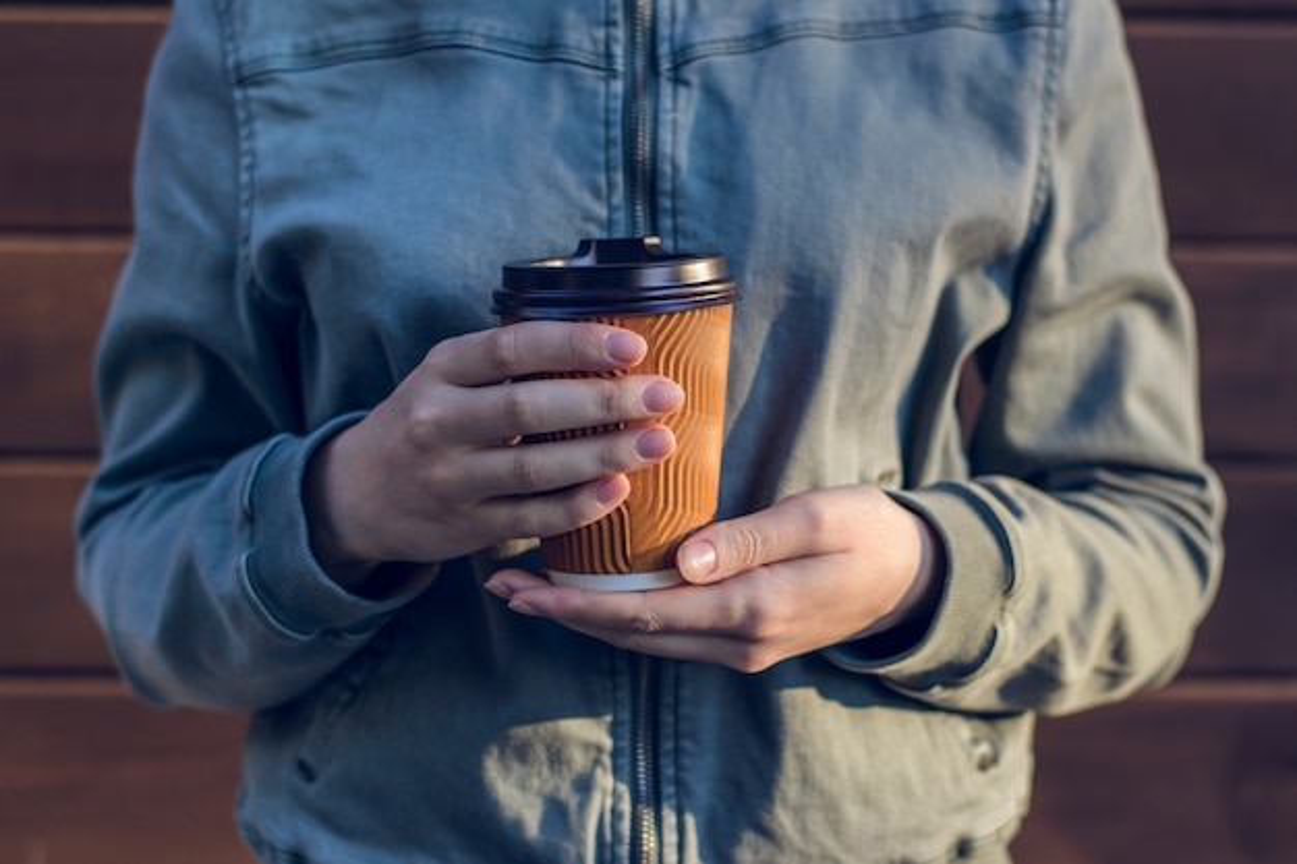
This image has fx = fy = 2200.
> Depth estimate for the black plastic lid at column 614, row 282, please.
Approx. 79.2 centimeters
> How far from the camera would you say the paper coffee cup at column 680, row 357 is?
Approx. 80.9 centimeters
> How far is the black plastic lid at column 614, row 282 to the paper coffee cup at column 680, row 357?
Approx. 3.9 centimeters
